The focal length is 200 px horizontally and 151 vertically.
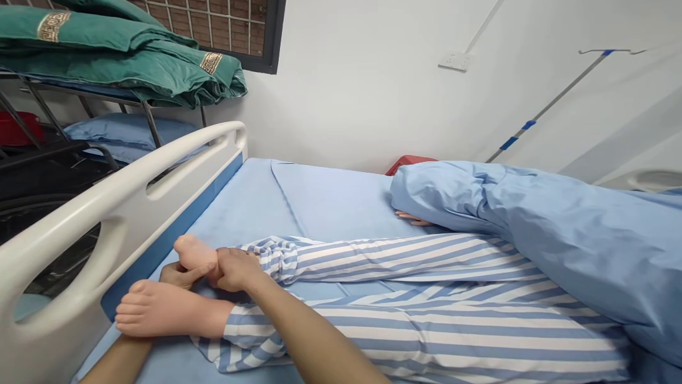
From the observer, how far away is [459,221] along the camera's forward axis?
683 millimetres

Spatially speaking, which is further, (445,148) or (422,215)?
(445,148)

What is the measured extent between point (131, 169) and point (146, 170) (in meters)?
0.020

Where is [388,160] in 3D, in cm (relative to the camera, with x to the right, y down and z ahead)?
(30.2, -28.8, 136.0)

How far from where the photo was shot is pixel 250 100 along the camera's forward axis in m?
1.095

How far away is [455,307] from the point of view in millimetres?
451

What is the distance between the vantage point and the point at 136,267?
0.313 m

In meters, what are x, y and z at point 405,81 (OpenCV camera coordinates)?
(0.353, -0.832, 1.120)

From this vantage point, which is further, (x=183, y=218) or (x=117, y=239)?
(x=183, y=218)

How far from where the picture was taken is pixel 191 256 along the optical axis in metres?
0.307

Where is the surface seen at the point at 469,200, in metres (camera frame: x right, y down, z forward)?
(0.350, 0.025, 0.624)

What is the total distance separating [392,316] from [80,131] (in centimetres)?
170.4

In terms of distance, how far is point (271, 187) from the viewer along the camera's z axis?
0.730 m

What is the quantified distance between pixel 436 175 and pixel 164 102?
3.782 ft

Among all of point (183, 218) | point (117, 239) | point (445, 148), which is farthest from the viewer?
point (445, 148)

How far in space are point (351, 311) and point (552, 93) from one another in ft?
5.912

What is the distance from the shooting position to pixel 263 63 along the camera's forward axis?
1.006m

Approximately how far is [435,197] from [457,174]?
0.120 metres

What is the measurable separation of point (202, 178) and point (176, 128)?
1036 millimetres

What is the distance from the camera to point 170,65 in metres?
0.593

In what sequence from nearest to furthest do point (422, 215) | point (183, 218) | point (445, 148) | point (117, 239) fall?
1. point (117, 239)
2. point (183, 218)
3. point (422, 215)
4. point (445, 148)

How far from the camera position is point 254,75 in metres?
1.048
